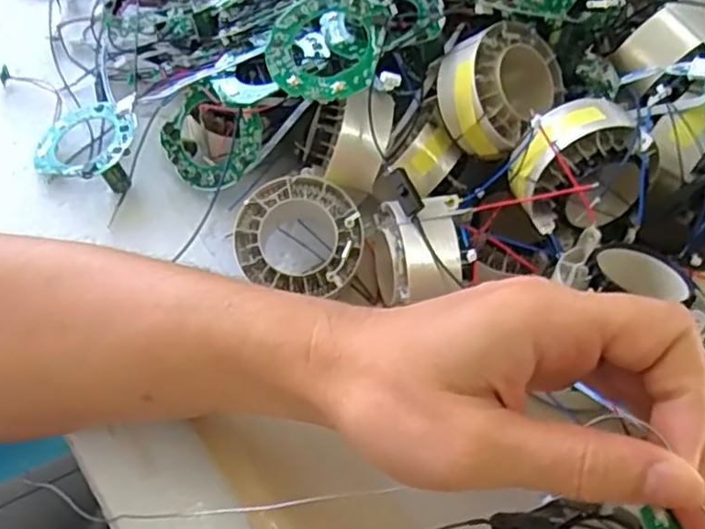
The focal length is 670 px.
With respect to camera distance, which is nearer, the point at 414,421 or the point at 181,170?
the point at 414,421

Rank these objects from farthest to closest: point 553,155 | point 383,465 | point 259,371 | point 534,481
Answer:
point 553,155 → point 259,371 → point 383,465 → point 534,481

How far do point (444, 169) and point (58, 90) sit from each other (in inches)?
10.51

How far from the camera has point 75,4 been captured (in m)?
0.488

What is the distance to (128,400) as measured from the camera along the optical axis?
268 millimetres

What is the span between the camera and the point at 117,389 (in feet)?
0.874

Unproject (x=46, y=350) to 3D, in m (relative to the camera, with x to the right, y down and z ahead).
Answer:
(-0.124, 0.035, 0.263)

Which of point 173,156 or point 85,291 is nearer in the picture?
point 85,291

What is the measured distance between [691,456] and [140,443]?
0.761 ft

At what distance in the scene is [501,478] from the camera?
0.661ft

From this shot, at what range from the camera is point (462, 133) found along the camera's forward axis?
1.141ft

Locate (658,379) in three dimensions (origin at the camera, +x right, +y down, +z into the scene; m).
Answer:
(0.094, 0.035, 0.211)

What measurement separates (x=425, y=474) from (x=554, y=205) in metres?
0.176

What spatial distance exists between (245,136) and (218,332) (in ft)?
0.566

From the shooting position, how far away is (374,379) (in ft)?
0.727

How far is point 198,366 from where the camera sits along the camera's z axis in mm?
254

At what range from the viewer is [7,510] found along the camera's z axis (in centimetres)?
44.2

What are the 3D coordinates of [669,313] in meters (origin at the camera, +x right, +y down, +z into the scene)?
(0.095, 0.015, 0.206)

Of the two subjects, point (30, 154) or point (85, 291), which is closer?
point (85, 291)

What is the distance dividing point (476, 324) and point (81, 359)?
0.159m

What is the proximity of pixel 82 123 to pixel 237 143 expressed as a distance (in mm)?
108

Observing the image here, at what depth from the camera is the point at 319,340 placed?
242 millimetres

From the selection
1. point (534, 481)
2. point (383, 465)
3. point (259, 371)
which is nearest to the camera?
point (534, 481)
